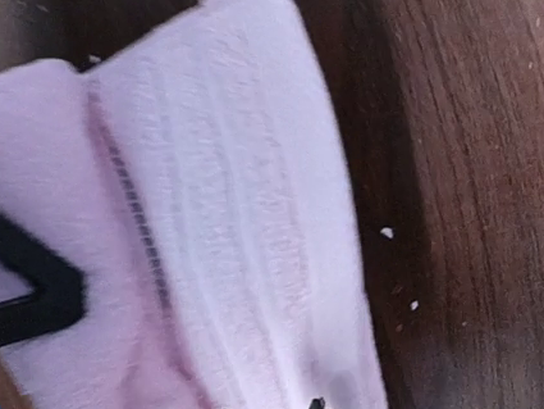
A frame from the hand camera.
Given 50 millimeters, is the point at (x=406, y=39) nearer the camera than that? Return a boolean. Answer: False
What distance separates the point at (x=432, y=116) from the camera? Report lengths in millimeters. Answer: ~99 millimeters
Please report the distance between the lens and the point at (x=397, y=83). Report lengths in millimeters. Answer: ~100 millimeters
